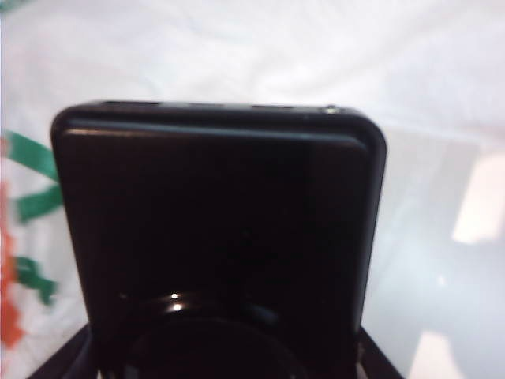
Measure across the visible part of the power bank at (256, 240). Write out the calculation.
Actual size: about 6.7 cm
Opposite edges: (72, 240), (372, 240)
Size in the image = 372 - 72 = 300 px
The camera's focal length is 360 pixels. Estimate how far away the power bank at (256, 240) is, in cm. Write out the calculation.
Depth = focal length * actual size / size in the image = 360 * 6.7 / 300 = 8.0 cm
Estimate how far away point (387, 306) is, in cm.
18.2
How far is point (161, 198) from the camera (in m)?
0.077
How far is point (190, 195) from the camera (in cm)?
7.6
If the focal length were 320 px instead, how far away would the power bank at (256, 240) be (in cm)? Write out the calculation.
Depth = focal length * actual size / size in the image = 320 * 6.7 / 300 = 7.1 cm
